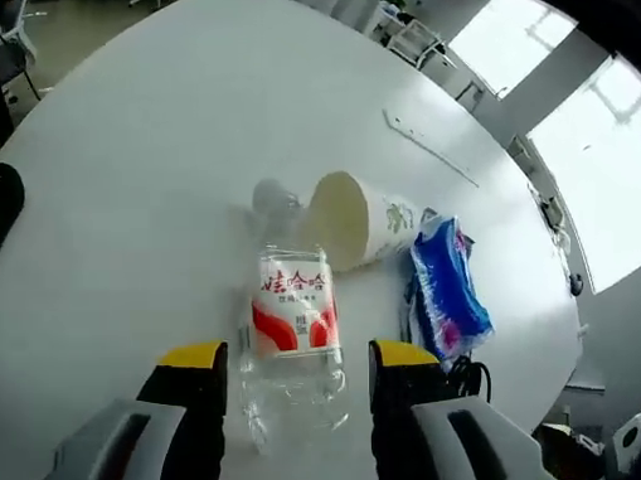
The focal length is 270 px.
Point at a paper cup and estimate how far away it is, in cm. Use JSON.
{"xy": [362, 223], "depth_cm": 17.4}
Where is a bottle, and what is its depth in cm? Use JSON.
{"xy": [292, 362], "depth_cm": 11.6}
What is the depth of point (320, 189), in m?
0.202
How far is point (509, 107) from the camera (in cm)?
212.8
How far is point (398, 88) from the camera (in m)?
0.539
